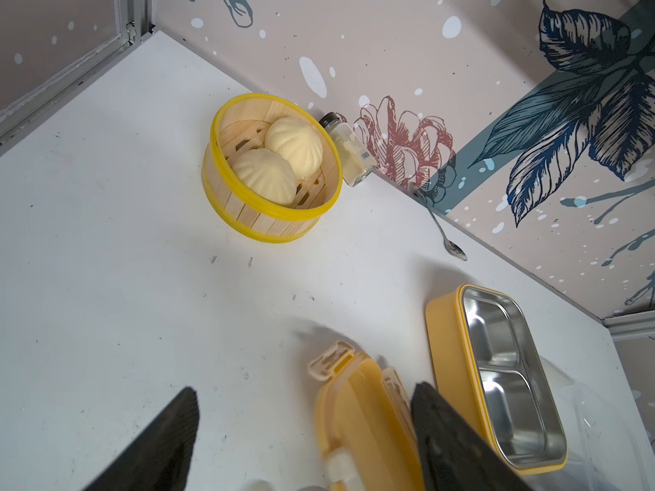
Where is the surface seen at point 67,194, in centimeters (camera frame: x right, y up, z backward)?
(-24.5, 4.5, -23.7)

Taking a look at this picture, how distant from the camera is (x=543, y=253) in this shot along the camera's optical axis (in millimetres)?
668

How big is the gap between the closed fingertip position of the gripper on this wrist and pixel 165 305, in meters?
0.21

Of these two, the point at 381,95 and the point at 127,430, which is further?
the point at 381,95

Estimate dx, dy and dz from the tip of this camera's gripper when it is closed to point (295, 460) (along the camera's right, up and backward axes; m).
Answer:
(-0.022, -0.136, -0.159)

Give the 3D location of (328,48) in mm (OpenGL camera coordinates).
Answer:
(-1, 277, -409)

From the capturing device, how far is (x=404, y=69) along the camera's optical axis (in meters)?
0.42

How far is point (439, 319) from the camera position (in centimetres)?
39.4

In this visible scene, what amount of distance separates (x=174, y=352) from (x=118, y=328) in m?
0.05

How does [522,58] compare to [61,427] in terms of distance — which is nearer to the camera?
[61,427]

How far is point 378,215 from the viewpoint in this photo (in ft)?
1.51

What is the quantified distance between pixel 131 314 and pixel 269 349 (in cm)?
13.2

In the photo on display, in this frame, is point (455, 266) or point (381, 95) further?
point (455, 266)

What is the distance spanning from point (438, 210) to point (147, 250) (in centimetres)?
54.3

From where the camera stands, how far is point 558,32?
37.4 centimetres

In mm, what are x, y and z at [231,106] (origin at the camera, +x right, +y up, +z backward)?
(-110, 149, -303)

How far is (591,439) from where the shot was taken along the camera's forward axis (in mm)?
521

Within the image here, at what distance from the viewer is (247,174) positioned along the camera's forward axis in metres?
0.28

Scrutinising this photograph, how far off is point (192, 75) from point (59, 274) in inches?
11.63

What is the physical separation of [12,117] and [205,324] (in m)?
0.31

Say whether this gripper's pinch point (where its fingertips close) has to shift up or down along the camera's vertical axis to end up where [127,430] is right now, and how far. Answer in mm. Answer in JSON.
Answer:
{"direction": "down", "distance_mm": 85}

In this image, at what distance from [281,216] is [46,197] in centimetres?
21.5

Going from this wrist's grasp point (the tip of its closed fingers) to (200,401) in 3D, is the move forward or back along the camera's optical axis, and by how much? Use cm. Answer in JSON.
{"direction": "forward", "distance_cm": 13.8}

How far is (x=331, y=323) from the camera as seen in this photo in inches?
13.12

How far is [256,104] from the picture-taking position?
13.17 inches

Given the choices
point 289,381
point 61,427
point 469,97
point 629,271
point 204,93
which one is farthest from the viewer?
point 629,271

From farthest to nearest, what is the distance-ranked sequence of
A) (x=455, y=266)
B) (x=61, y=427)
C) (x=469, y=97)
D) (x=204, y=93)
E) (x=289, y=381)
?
(x=455, y=266)
(x=469, y=97)
(x=204, y=93)
(x=289, y=381)
(x=61, y=427)
